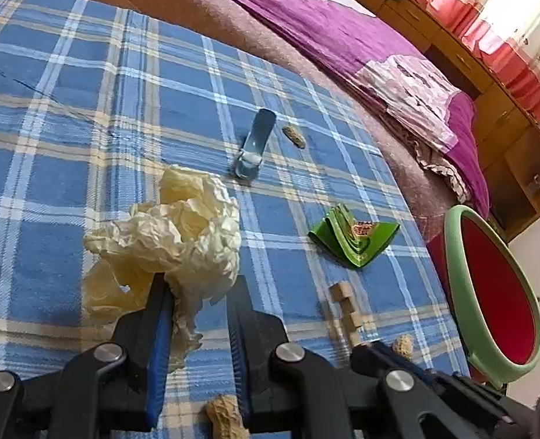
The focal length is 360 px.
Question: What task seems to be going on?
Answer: Picking up litter

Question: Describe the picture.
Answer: A dark gripper is at a crumpled cream piece of paper or tissue on a blue plaid cloth, with a green wrapper, a blue-grey plastic piece and brown scraps nearby, and a green-rimmed container with a red inside at the right.

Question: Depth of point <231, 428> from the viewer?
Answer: Maybe 0.145m.

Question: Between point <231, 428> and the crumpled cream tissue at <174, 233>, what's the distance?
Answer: Around 0.103m, point to point.

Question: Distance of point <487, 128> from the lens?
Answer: About 2.481m.

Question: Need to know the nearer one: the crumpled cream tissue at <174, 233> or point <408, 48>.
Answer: Pretty sure it's the crumpled cream tissue at <174, 233>.

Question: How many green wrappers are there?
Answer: One

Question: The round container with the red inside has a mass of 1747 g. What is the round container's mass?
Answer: The round container's mass is 1747 g.

